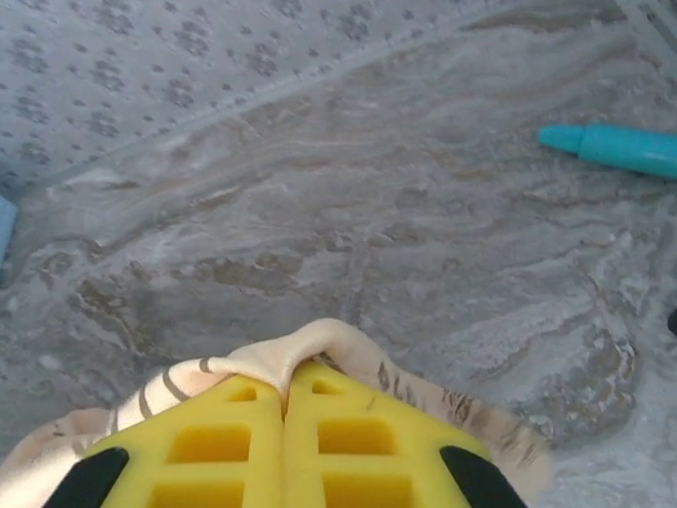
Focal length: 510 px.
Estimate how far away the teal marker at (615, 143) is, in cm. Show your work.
Physical size: about 3.2 cm
Edges: (611, 166), (618, 127)
Size in pixels = sqrt((618 - 611)^2 + (166 - 127)^2) = 40 px
Depth = focal length * physical size / size in pixels = 510 * 3.2 / 40 = 40.8 cm
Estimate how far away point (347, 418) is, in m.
0.071
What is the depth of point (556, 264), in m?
0.399
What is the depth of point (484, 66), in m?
0.517
